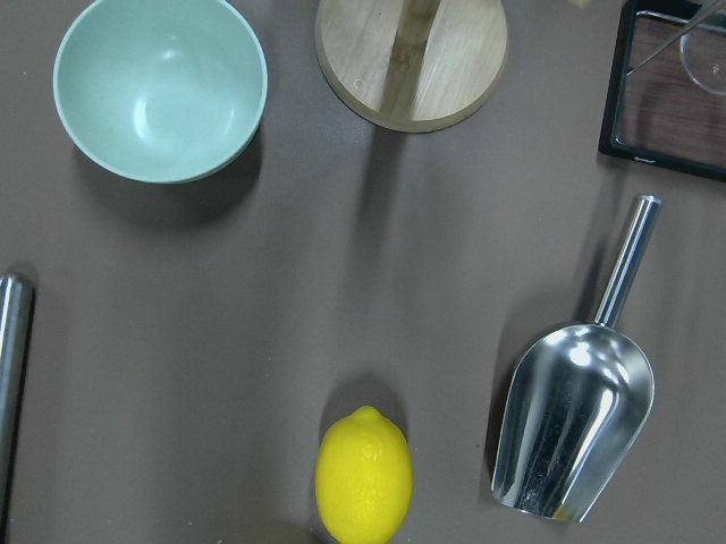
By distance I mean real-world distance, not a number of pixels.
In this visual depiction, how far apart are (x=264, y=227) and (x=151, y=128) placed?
109 mm

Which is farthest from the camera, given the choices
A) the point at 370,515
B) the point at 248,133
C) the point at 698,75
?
the point at 698,75

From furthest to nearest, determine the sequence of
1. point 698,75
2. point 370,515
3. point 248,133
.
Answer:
1. point 698,75
2. point 248,133
3. point 370,515

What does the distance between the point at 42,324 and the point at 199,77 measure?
0.21 metres

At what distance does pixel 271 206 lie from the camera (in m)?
0.39

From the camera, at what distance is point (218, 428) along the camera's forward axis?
1.230 feet

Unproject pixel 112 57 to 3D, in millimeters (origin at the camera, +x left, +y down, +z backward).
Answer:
(174, -148, -362)

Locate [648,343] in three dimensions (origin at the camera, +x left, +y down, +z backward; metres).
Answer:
(-0.219, 0.057, -0.404)

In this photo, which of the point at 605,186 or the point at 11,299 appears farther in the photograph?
the point at 605,186

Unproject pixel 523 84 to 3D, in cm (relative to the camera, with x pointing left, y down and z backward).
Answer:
(-12.5, -14.7, -41.3)

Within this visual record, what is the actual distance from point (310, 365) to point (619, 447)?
0.22m

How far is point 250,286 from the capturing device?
385mm

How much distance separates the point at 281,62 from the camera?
1.315ft

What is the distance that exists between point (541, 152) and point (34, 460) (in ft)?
1.42

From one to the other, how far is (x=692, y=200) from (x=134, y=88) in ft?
1.43

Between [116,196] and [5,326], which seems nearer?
[5,326]

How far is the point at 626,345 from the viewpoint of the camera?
35.5 cm

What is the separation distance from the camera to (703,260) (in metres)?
0.41

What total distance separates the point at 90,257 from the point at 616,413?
1.271ft

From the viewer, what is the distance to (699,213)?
41.5cm

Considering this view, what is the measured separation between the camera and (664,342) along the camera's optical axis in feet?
1.33

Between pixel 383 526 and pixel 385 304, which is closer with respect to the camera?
pixel 383 526

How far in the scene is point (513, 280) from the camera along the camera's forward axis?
1.311 feet
